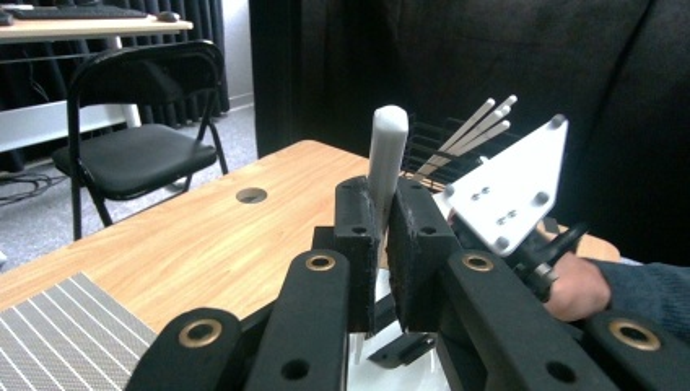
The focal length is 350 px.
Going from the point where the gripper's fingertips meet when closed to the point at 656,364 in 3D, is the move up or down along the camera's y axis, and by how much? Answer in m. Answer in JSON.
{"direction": "down", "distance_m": 0.016}

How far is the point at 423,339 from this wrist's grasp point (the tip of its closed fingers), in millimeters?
163

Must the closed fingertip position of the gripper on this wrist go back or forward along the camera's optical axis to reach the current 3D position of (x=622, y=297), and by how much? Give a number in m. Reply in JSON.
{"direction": "forward", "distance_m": 0.174}

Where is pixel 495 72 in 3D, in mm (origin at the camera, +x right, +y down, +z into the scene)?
(534, -439, 1250)

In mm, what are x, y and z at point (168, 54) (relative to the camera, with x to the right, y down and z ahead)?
(-441, -353, 876)

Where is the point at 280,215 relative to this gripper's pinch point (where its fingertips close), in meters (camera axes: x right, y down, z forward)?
(-0.106, 0.022, 0.418)

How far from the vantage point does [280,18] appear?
4.589ft

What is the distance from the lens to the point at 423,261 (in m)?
0.078

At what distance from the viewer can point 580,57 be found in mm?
1094

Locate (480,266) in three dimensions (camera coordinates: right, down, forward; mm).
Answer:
(28, 14, 73)

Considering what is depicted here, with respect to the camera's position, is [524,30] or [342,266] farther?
[524,30]

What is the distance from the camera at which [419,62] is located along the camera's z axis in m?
1.390

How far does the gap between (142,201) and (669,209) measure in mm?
2043

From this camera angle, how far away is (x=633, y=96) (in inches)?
41.62

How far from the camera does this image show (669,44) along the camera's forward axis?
969 millimetres

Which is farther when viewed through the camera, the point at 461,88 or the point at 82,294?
the point at 461,88

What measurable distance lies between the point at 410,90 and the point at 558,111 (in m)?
0.547

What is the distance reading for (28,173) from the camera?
174.0 cm

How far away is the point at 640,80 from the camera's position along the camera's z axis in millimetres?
1033

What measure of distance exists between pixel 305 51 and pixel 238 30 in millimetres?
1270

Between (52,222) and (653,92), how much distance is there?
221.9cm

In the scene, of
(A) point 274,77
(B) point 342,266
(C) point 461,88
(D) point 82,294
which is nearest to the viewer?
(B) point 342,266

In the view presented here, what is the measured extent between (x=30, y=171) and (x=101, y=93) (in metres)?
1.390

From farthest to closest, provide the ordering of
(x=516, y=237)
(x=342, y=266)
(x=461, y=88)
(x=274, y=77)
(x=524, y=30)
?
1. (x=274, y=77)
2. (x=461, y=88)
3. (x=524, y=30)
4. (x=516, y=237)
5. (x=342, y=266)

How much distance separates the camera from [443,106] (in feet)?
4.600

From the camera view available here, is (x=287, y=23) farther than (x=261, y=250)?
Yes

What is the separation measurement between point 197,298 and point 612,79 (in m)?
1.282
